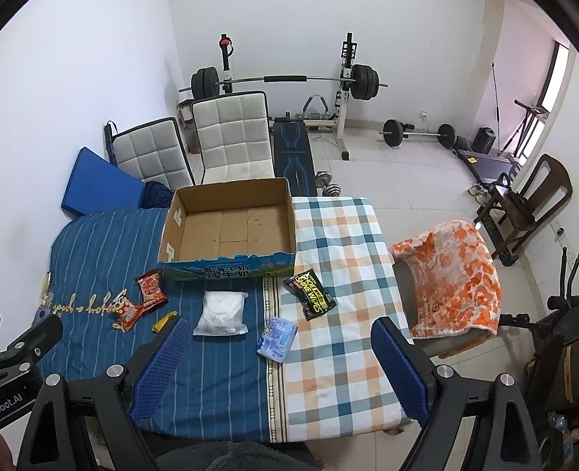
The picture puts the red snack bag at (151, 288) at a depth of 22.6 inches.
The empty cardboard box at (232, 227) sits 28.1 inches from the camera.
The camera is separated from the light blue tissue pack at (276, 335) by 19.9 inches.
The black wipes pack at (310, 293) is at a depth of 22.9 inches.
Along the camera's viewing axis, the weight bench at (292, 154) is 71.8 inches out.
The orange-white snack bag at (126, 310) is at a depth of 20.5 inches.
